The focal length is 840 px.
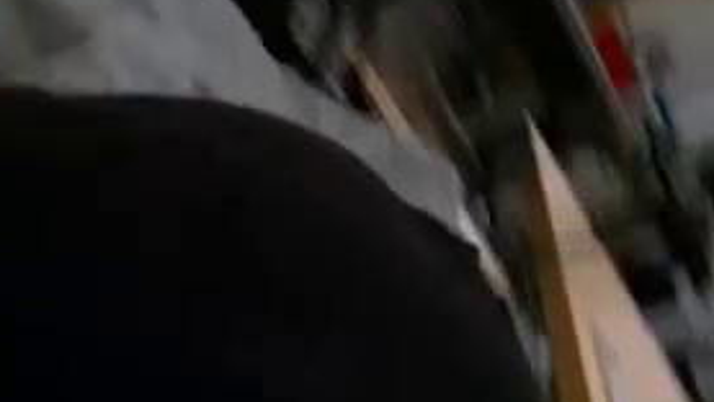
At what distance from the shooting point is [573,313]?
828 millimetres

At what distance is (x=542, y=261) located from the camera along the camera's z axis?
88.6cm

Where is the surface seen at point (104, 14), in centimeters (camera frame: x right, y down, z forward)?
(-8.6, -6.4, 27.4)

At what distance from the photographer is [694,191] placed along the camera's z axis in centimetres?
395.5

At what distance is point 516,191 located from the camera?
0.994 meters

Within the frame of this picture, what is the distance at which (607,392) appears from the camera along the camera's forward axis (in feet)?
2.647

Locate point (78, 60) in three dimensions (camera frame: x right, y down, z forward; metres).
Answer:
(-0.085, -0.043, 0.245)

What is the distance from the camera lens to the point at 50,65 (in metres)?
0.243

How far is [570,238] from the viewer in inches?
40.30

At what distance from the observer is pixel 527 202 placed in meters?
0.977

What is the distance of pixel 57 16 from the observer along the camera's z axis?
25.9 centimetres
